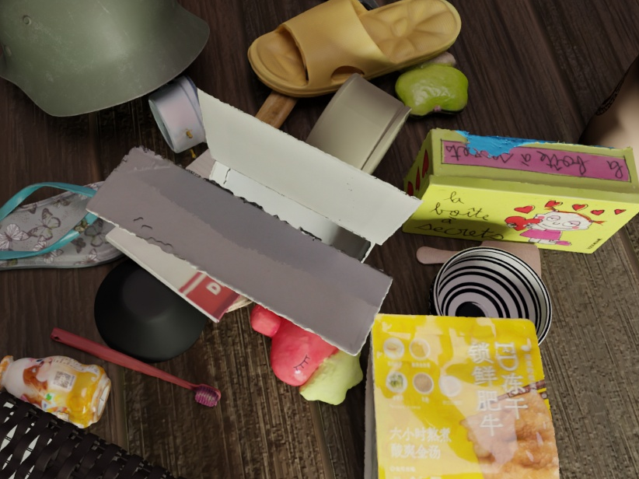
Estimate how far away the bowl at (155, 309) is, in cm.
75.4
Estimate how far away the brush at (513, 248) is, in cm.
80.7
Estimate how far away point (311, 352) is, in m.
0.721
